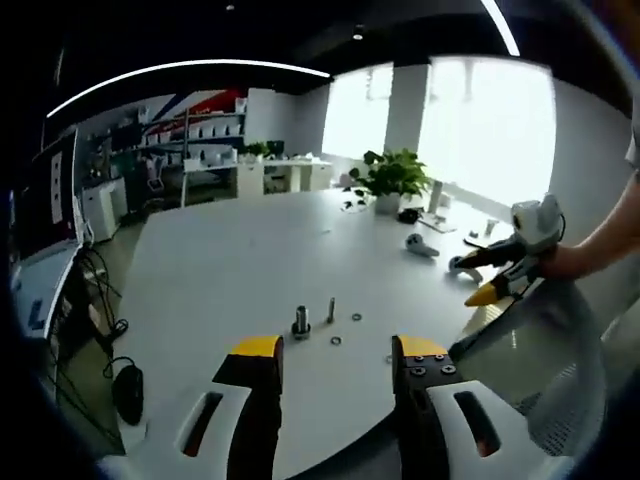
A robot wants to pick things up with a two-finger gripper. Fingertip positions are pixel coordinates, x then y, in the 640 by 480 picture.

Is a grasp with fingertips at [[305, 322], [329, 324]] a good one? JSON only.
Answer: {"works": false, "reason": "finger_hits_object"}

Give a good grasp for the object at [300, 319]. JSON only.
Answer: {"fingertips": [[284, 324], [318, 317]]}

